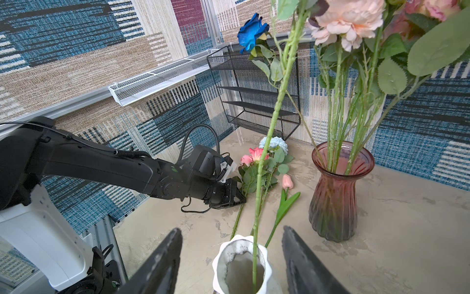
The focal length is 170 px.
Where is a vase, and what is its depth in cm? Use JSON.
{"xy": [333, 207], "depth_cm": 35.7}
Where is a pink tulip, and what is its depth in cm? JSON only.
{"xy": [287, 184], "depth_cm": 53.3}
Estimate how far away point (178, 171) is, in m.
0.372
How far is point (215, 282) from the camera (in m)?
0.189
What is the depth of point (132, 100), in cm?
53.1
